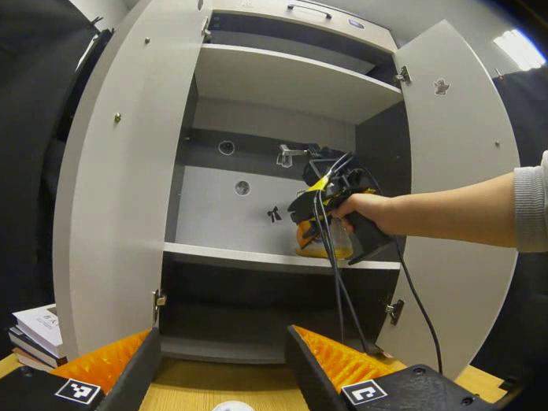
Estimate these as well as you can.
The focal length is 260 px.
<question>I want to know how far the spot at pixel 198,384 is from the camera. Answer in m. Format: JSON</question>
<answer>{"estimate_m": 0.355}</answer>
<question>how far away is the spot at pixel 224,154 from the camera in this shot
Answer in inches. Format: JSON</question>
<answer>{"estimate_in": 24.9}</answer>
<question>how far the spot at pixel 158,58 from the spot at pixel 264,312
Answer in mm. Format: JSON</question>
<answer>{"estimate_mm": 601}</answer>
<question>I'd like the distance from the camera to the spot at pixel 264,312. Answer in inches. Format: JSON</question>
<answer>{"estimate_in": 22.1}</answer>
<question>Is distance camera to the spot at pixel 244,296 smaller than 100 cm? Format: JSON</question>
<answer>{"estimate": true}</answer>
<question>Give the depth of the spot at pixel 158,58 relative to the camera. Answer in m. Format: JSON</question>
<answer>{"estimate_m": 0.196}</answer>
